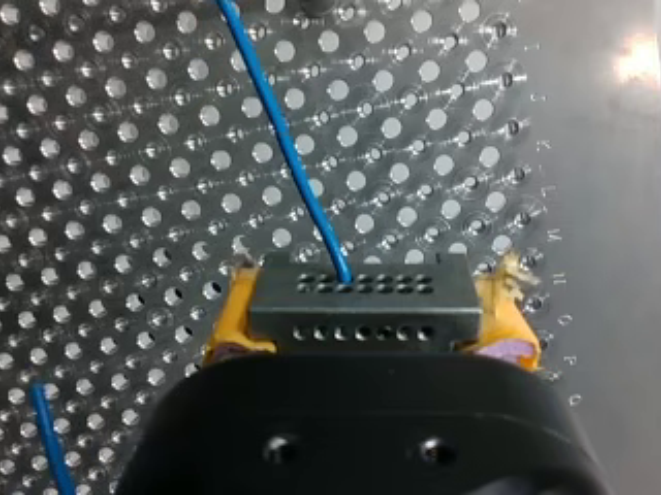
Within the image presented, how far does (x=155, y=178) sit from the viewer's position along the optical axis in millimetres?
297

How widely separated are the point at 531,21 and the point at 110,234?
216 mm

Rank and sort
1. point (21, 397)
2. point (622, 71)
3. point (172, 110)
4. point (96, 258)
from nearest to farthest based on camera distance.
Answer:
point (622, 71) → point (172, 110) → point (96, 258) → point (21, 397)

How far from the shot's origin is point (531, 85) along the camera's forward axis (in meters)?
0.26

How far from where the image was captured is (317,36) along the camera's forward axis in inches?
10.67

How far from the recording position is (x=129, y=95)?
29.0 cm

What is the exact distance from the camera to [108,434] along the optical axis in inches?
13.13

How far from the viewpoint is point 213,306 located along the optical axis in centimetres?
30.7

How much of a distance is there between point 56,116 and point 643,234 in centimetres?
27.4

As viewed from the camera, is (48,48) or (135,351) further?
(135,351)

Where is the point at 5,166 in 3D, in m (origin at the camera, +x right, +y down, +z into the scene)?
(-0.156, -0.039, 0.308)

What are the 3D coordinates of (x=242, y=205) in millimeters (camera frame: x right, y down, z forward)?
(-41, -20, 293)

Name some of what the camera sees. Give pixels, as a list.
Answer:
- black connector [360,304]
- blue cable [288,145]

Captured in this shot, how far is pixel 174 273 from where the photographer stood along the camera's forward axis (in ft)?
1.01

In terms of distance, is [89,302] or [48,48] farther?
[89,302]

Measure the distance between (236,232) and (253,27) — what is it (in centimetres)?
9.2

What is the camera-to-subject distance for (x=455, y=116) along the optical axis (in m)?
0.27

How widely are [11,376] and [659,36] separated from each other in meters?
0.36
